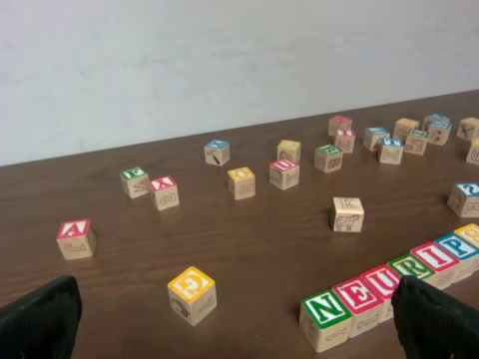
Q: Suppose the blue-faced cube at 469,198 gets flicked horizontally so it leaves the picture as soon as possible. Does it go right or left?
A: right
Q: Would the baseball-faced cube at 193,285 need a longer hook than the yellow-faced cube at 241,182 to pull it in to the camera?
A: no
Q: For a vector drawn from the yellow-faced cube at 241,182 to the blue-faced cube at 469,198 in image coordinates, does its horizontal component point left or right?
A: right
